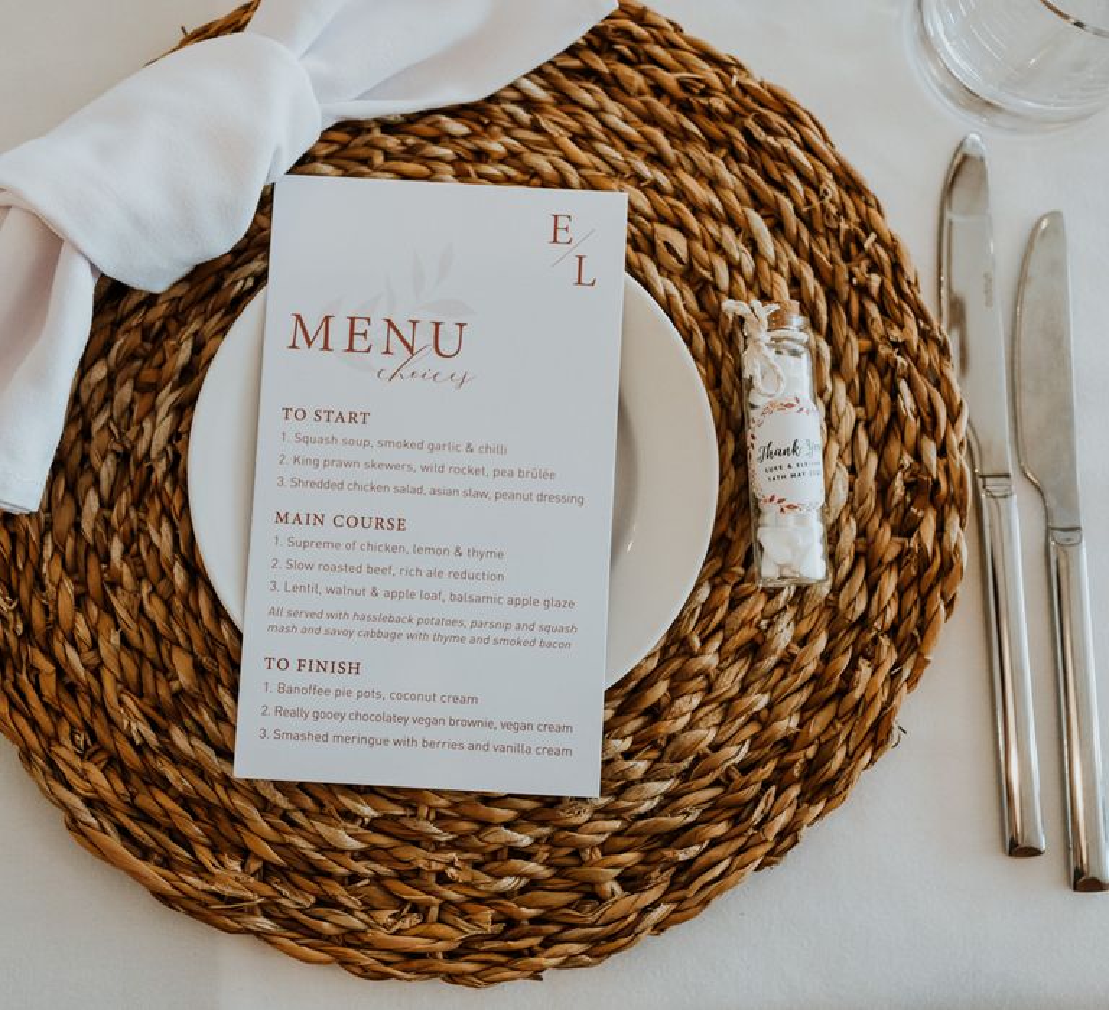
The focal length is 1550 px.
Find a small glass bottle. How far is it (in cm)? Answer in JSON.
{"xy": [783, 446], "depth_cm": 50.1}
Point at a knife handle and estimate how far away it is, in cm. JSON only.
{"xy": [1010, 670], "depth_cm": 53.8}
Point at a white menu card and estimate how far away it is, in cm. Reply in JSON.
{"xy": [435, 488], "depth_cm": 51.7}
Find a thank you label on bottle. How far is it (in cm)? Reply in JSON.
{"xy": [787, 455], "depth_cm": 50.0}
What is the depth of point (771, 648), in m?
0.516
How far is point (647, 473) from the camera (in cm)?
51.8
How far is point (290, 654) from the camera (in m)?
0.511
